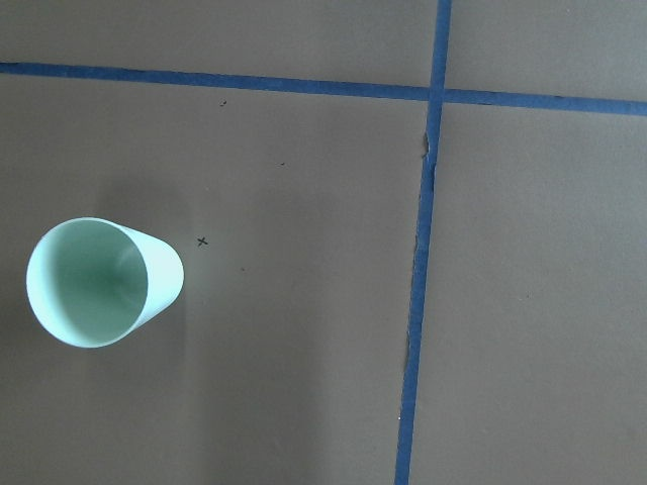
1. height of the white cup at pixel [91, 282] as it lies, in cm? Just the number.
8.1
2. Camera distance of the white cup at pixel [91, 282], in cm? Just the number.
33.3
